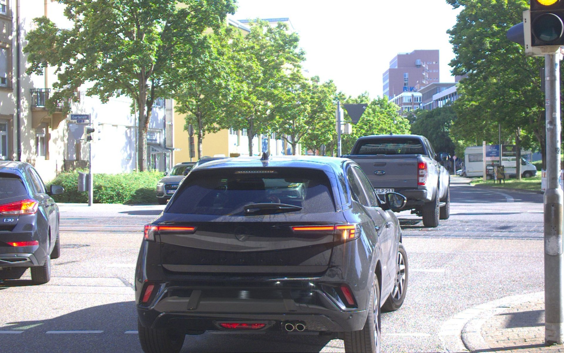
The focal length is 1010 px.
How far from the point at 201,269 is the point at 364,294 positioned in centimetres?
112

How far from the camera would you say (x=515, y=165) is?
7775 cm

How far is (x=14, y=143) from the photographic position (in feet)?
159

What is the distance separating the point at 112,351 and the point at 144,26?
39.6m

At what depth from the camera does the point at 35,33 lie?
163ft

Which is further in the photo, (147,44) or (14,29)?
(14,29)

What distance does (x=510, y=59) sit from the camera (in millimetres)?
49730

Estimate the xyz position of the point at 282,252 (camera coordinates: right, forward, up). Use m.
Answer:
(0.02, 6.79, -0.53)

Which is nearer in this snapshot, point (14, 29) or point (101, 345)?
point (101, 345)

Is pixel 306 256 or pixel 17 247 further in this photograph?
pixel 17 247

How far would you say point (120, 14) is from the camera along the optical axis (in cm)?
4157

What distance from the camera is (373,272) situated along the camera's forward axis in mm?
6980

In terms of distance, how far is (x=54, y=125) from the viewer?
171 ft

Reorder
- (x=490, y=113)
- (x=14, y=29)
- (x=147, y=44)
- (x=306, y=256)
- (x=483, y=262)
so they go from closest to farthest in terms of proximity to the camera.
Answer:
(x=306, y=256) < (x=483, y=262) < (x=147, y=44) < (x=14, y=29) < (x=490, y=113)

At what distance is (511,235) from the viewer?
17.4m

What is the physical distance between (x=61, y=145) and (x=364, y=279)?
4748 cm

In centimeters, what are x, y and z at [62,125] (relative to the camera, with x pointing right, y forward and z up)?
(-1140, 5266, 246)

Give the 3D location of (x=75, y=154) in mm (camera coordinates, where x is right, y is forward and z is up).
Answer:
(-11064, 54559, 975)

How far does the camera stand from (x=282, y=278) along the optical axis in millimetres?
6830

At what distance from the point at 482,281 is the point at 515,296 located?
1.08m

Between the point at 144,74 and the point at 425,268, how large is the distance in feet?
120

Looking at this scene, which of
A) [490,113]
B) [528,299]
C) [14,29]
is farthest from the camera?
[490,113]

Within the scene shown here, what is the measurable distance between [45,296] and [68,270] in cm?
215
